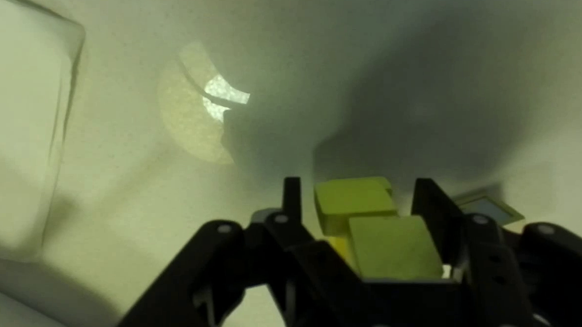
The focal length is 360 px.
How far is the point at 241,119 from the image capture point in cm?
16.7

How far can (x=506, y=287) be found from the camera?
8.5 centimetres

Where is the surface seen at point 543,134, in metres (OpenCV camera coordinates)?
(0.126, -0.014, 0.180)

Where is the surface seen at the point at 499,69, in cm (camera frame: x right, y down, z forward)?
(9.6, -4.3, 16.6)

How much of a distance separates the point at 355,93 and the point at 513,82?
0.075 meters

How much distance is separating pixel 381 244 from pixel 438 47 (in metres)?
0.093

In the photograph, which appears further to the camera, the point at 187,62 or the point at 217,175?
the point at 217,175

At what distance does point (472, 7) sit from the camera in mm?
155

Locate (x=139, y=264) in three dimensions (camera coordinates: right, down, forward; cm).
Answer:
(-8.1, 5.4, 19.3)

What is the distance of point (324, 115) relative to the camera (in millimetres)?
169

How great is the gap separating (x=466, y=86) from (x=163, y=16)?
138 mm

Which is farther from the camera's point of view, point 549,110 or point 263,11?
point 549,110

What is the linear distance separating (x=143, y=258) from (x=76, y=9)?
0.122 meters

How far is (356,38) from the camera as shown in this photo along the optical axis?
157mm

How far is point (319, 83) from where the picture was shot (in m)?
0.164

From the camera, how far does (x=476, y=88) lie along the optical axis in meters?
0.169

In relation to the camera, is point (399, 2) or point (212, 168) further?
point (212, 168)

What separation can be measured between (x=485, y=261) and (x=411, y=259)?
0.030 metres

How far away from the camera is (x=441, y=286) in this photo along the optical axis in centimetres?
9.5

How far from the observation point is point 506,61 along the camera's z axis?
0.165m

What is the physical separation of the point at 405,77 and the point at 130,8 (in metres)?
0.122
